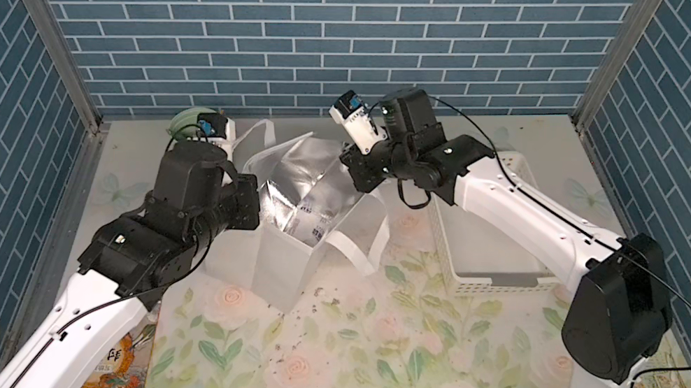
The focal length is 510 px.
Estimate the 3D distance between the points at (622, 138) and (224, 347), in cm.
94.2
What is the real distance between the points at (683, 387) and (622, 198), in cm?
41.6
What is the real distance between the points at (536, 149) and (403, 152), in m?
0.619
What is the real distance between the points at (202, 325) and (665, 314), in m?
0.691
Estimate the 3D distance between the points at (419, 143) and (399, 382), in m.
0.427
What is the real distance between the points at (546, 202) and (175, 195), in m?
0.393
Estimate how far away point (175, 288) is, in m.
0.951
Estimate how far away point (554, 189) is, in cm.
111.1
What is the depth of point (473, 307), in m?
0.933
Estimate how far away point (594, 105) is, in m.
1.223
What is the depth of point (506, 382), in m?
0.853
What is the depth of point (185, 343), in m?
0.889
